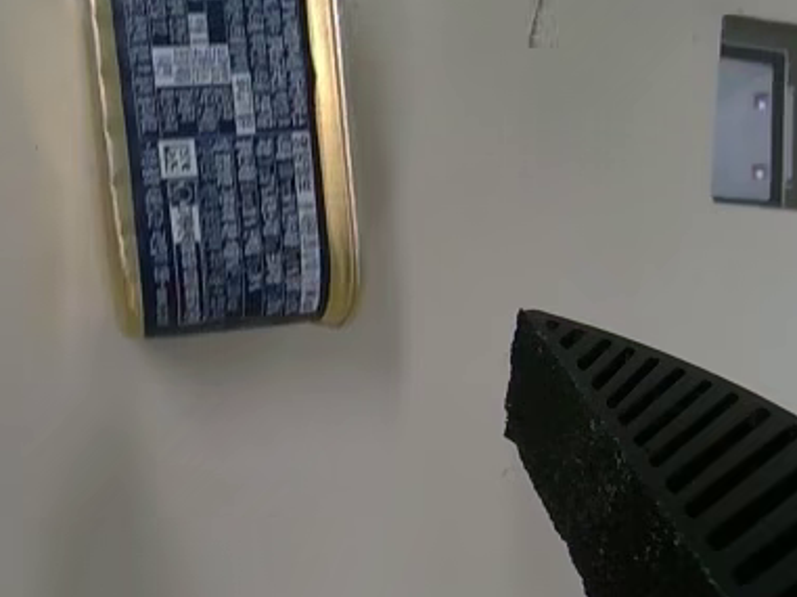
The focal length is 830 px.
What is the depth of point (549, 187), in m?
0.253
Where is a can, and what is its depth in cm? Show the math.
Position in the image: (214, 24)
Opposite edges: (96, 108), (344, 89)
Apparent span = sqrt((344 - 96)**2 + (108 - 89)**2) = 249 px
Physical span ~ 5.1 cm
Distance from the camera = focal length * physical span / apparent span = 830 * 5.1 / 249 = 17.0 cm
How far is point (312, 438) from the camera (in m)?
0.237
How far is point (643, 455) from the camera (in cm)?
8.7
